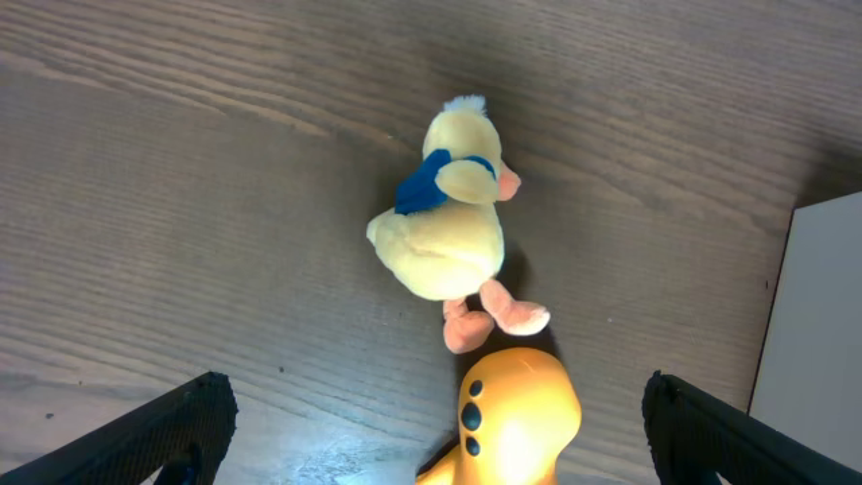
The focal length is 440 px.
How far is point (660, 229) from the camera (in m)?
0.303
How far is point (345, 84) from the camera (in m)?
0.306
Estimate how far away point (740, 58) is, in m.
0.328
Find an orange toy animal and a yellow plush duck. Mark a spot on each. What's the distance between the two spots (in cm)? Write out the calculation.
Orange toy animal: pixel (519, 404), depth ≈ 21.9 cm
Yellow plush duck: pixel (435, 236), depth ≈ 22.8 cm
Gap across the image ≈ 9.5 cm
Depth gap = 22.8 − 21.9 = 0.9 cm
Straight-line distance = √(gap across the image² + depth gap²) = √(9.5² + 0.9²) = 9.5 cm
